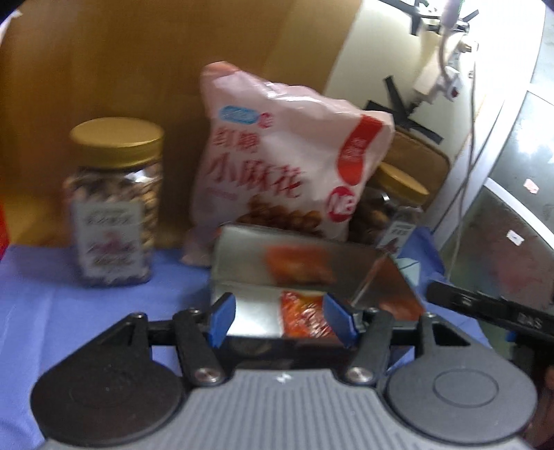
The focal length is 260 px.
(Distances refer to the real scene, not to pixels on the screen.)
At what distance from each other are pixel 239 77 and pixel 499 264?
1.960 feet

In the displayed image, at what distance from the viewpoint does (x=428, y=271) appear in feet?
1.505

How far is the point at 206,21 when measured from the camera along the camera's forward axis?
181 millimetres

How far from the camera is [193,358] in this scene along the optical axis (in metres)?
0.066

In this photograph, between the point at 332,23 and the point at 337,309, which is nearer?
the point at 337,309

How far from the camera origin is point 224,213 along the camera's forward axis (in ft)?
0.893

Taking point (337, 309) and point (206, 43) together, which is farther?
point (206, 43)

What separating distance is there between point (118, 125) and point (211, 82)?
0.100m

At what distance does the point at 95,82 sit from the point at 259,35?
0.179 metres

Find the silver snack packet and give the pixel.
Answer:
(304, 318)

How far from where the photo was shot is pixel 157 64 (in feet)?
0.634

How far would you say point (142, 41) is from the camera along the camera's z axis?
0.169 metres

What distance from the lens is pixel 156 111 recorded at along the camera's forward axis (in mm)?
225

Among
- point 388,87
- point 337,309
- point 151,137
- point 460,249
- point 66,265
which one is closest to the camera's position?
point 337,309

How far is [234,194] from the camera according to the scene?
0.857 ft

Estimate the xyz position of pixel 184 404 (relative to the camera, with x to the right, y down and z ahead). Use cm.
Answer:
(-2.3, 3.8, 4.7)

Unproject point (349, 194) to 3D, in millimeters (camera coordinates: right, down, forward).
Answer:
(78, -51, 298)

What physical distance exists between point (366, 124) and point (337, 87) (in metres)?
0.070
